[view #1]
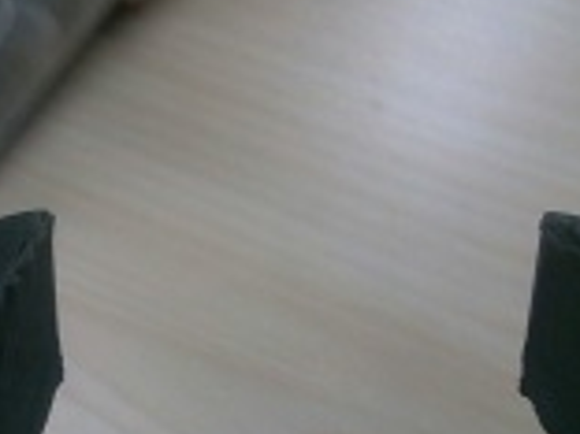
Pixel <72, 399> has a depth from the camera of 18.6 cm.
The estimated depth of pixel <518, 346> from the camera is 21.1 cm.
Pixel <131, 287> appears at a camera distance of 20.8 cm.
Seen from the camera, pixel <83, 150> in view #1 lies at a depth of 23.7 cm.
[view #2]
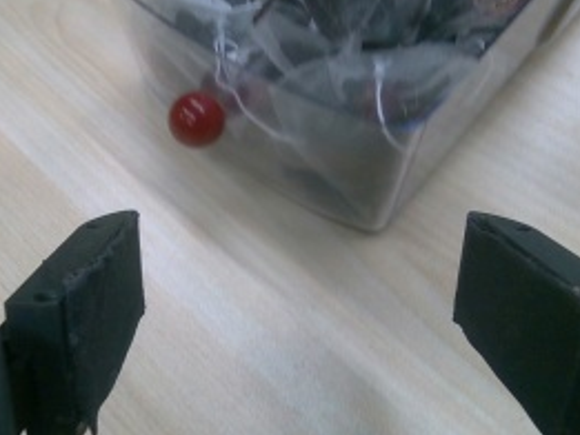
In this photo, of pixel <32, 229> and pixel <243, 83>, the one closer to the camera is pixel <243, 83>.
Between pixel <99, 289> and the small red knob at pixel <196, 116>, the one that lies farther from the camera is the small red knob at pixel <196, 116>.
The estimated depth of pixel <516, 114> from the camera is 20.6 cm.
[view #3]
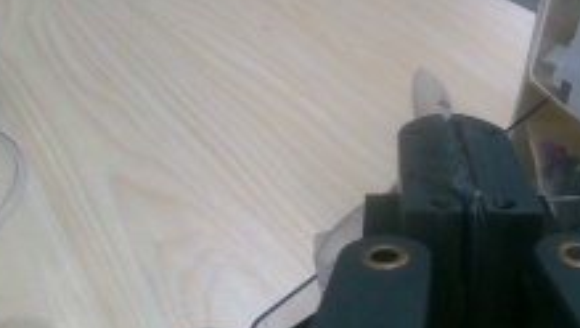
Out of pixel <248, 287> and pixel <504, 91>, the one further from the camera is pixel <504, 91>.
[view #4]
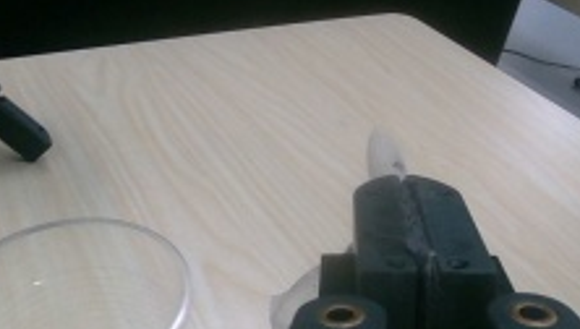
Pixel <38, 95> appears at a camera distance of 44.0 cm.
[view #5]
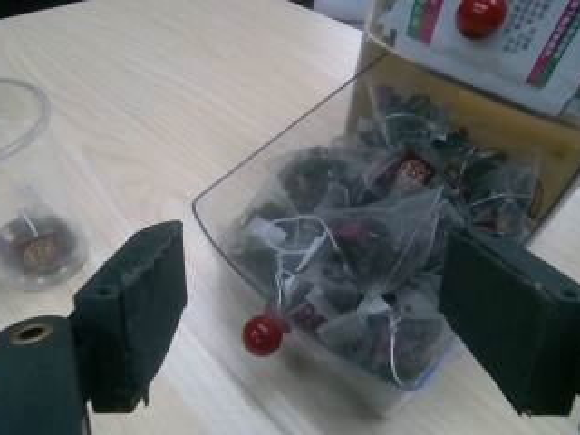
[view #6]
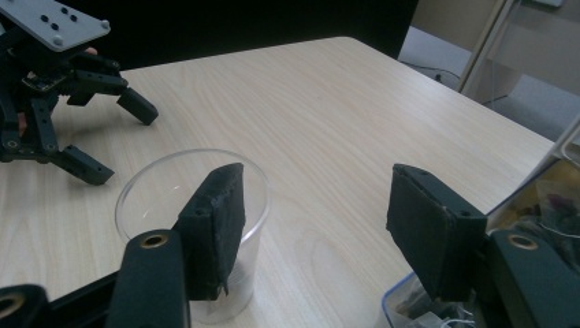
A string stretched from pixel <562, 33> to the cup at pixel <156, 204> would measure 161.9 cm.
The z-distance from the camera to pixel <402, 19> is 121.0 cm.
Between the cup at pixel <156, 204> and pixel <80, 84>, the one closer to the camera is the cup at pixel <156, 204>.
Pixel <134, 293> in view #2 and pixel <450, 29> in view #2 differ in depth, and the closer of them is pixel <134, 293> in view #2.
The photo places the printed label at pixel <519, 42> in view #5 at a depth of 15.5 cm.
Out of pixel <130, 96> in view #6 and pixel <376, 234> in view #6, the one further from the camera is pixel <130, 96> in view #6.
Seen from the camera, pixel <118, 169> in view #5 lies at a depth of 28.0 cm.
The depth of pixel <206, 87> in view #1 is 26.2 cm.
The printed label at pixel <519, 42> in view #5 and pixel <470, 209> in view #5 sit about 8.2 cm from each other.
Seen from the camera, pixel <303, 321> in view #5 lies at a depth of 16.1 cm.
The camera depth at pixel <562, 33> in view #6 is 116.7 cm.
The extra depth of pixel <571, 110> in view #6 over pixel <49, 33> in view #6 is 151.9 cm.
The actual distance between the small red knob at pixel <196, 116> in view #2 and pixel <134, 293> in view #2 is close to 6.7 cm.
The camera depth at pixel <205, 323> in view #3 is 25.3 cm.
